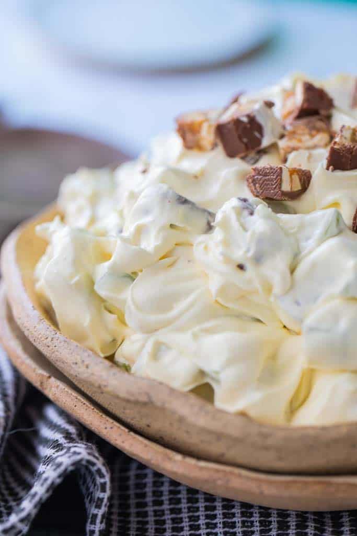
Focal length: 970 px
The real-world distance between the chopped candy bar piece @ (x=247, y=128) and the chocolate coating on candy @ (x=278, y=182) is approximately 3 centimetres.
The overall length of the chocolate coating on candy @ (x=278, y=182) works out to 2 centimetres.
